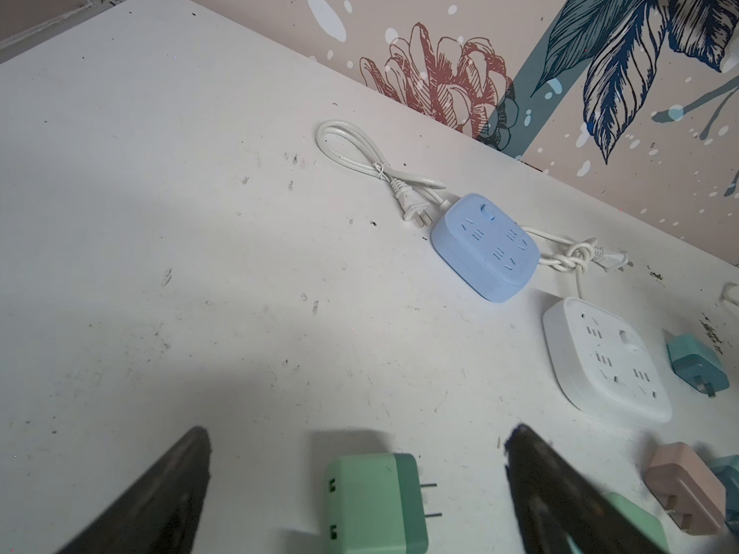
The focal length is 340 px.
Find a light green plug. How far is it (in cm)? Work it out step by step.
Position in the image: (372, 501)
Edges: (326, 504), (422, 504)
Size in the image = 422 - 326 = 96 px
Physical size ~ 4.9 cm
Distance from the camera = focal length * physical size / size in the image = 340 * 4.9 / 96 = 17.4 cm
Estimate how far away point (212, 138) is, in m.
0.307
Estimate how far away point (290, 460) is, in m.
0.184
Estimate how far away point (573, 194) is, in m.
0.551
